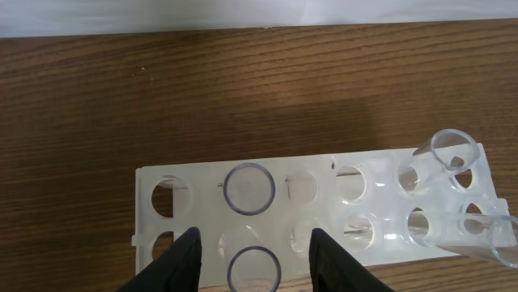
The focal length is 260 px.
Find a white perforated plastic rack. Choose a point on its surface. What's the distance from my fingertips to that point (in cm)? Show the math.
Where the fingertips would meet: at (254, 243), depth ≈ 9.6 cm
White perforated plastic rack: at (256, 202), depth ≈ 12.0 cm
Ahead = object depth - fingertip depth = 12.0 - 9.6 = 2.4 cm
Right of the fingertips ≈ 0.1 cm
Down from the fingertips ≈ -1.0 cm
Straight-line distance = √(ahead² + right² + down²) = √(2.4² + 0.1² + (-1.0)²) = 2.6 cm
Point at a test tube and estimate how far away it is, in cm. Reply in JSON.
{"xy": [416, 171], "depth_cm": 13.0}
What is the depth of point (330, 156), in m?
0.127
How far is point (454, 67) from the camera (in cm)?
25.9
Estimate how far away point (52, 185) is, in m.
0.198
